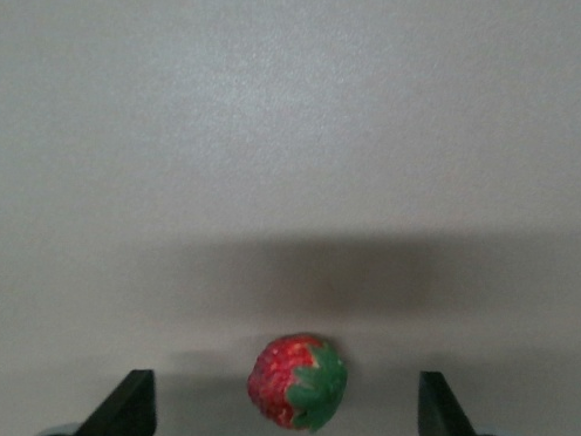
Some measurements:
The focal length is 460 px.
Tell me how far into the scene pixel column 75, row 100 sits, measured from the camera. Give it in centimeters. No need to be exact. 17
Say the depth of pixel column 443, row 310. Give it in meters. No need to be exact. 0.17
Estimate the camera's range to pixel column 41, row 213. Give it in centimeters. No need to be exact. 18
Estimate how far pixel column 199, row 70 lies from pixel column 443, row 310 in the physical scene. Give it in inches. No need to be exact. 5
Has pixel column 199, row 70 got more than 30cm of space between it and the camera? no
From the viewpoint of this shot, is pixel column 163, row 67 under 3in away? no
